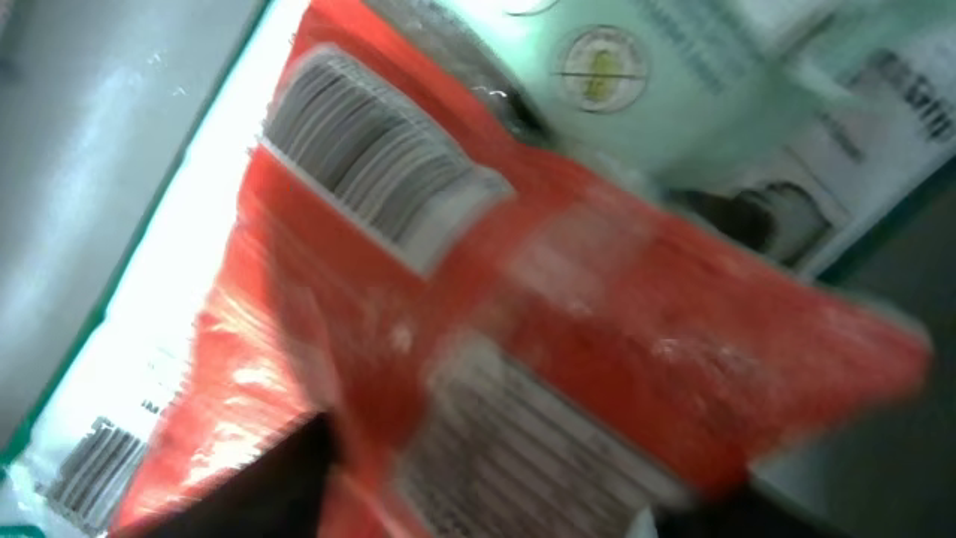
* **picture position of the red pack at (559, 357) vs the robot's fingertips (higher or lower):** higher
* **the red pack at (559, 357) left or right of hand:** right
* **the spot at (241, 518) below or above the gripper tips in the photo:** below
